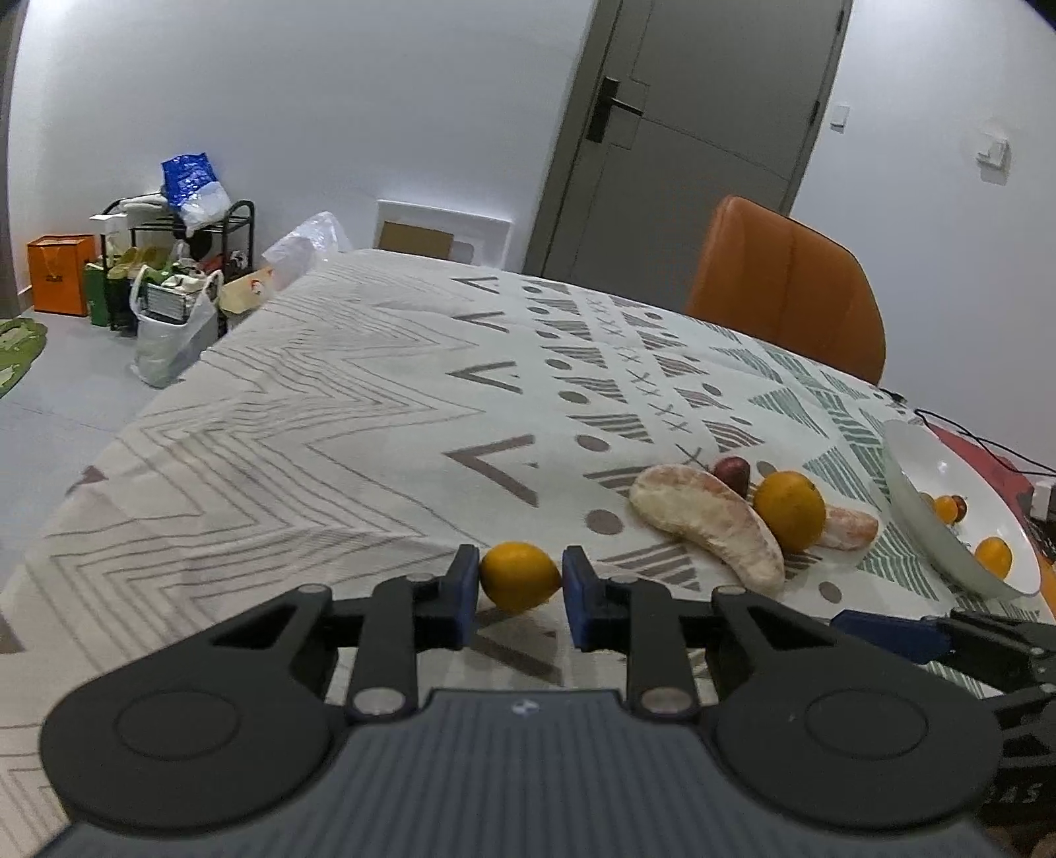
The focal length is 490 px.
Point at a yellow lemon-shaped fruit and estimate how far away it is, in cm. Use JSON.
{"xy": [519, 576], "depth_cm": 13.2}
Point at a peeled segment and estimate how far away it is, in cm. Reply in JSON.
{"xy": [687, 501], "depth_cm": 22.5}
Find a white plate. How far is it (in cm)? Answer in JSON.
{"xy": [918, 462], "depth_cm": 34.1}
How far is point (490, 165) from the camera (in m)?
1.43
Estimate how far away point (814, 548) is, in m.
0.24
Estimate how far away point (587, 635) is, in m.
0.10
